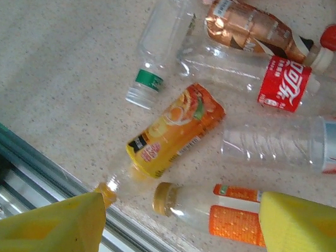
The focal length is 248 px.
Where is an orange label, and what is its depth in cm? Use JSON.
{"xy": [227, 211], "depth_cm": 26.0}
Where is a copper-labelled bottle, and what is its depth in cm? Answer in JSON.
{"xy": [252, 24], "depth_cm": 30.4}
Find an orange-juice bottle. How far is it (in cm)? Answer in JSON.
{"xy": [177, 129], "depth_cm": 29.5}
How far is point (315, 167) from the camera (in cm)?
25.4
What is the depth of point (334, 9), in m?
0.337
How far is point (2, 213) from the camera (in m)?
0.396
